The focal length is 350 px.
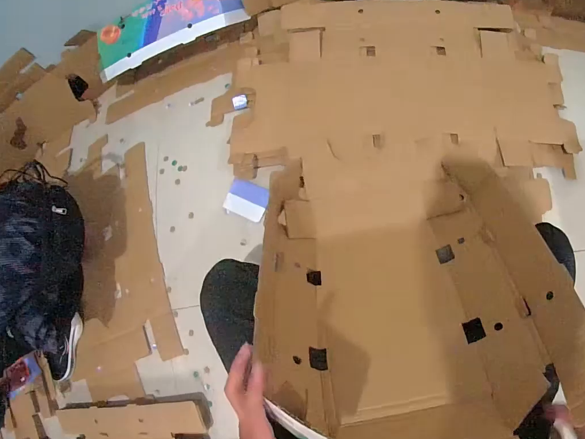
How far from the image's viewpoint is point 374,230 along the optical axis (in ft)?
2.338

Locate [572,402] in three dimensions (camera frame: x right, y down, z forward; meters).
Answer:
(0.325, 0.212, 0.276)

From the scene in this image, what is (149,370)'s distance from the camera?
2.779 feet

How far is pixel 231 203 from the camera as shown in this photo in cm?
86.0

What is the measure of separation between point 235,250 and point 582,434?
2.577 ft

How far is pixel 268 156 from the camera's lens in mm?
822

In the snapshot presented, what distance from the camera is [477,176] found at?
69.1 centimetres

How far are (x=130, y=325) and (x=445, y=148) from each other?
36.43 inches

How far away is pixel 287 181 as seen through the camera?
0.710m

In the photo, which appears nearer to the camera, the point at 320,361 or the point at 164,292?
the point at 320,361

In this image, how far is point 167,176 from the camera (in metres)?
0.938

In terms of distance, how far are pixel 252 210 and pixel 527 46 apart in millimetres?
846

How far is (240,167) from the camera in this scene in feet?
2.784

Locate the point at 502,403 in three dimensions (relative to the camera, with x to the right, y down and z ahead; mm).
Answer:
(266, 237, 350)

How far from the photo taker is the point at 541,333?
1.267 ft

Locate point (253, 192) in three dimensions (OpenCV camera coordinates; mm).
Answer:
(-95, -67, 853)

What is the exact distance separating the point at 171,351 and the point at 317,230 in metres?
0.491

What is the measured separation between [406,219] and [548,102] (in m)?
0.501

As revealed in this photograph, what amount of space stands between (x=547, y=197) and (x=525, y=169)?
90 millimetres
